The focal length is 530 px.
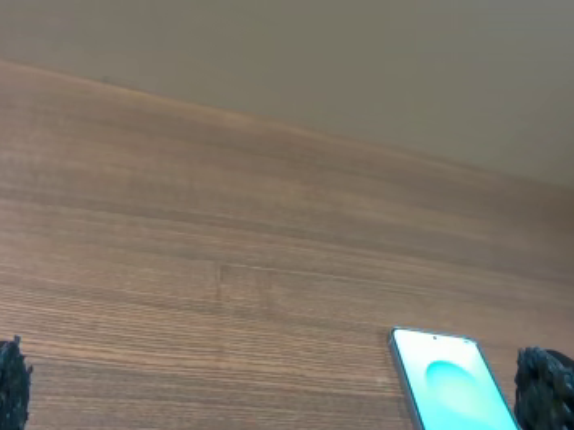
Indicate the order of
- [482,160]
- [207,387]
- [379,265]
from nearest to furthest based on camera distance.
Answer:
1. [207,387]
2. [379,265]
3. [482,160]

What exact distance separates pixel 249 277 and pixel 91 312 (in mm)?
116

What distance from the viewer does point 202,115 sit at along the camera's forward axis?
0.59 metres

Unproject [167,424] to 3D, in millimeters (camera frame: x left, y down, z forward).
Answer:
(61, 107, 272)

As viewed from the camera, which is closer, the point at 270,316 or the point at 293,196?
the point at 270,316

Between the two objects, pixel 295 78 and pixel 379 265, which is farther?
pixel 295 78

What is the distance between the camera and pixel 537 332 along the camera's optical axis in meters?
0.44

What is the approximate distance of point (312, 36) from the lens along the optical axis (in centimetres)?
58.1

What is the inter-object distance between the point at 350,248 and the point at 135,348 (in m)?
0.21

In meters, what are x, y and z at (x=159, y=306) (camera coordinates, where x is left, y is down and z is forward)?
(0.081, 0.058, 0.336)

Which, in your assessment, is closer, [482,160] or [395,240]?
[395,240]

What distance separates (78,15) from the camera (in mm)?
536

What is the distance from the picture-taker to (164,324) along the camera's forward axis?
0.32 m

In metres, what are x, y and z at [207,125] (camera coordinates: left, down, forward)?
(0.087, -0.099, 0.572)

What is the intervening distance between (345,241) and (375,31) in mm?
267

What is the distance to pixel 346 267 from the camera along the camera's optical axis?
0.43 metres

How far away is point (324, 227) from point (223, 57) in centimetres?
24.1

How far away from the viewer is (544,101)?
0.67 metres

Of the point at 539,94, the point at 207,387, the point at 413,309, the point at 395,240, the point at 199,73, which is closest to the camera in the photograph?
the point at 207,387

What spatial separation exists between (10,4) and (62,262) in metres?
0.34

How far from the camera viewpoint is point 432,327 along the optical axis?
40.4 cm

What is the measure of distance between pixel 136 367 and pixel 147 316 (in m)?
0.04

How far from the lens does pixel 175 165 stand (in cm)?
48.2
